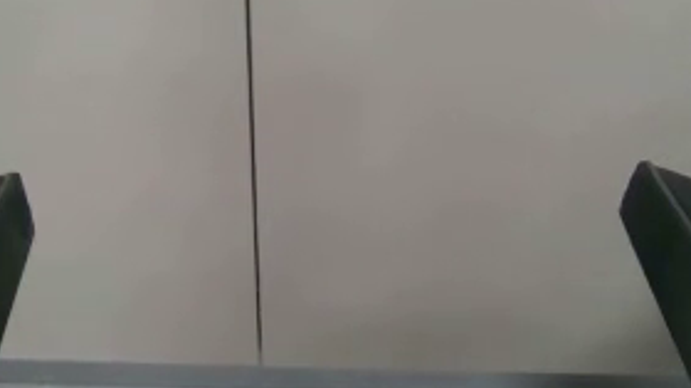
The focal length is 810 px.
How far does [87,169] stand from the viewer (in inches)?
22.69

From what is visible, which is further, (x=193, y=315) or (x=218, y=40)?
(x=193, y=315)

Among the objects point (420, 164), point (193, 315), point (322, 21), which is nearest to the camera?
point (322, 21)

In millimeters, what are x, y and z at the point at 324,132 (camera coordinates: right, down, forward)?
(-17, -43, 567)

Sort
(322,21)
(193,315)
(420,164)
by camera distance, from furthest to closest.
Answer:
(193,315) → (420,164) → (322,21)

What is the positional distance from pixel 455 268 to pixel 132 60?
307 millimetres

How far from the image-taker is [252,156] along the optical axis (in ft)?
1.892

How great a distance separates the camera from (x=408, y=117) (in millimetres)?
562

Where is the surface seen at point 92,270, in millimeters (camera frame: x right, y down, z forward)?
(-210, 63, 644)

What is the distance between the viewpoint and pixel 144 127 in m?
0.554

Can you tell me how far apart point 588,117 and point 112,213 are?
0.352m

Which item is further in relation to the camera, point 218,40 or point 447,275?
point 447,275

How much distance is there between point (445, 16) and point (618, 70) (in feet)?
0.407

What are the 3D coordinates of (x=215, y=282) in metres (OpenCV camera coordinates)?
(-0.110, 0.074, 0.664)

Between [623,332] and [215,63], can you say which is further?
[623,332]

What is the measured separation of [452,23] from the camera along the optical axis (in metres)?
0.514

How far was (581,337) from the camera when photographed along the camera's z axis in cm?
72.9

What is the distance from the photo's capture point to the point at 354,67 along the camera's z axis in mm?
532

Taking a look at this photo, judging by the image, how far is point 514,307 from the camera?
0.698 m

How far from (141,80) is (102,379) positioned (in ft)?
1.273

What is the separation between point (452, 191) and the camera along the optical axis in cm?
61.0

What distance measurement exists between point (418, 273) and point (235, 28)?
0.868ft

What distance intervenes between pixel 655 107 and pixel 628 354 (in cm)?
27.5
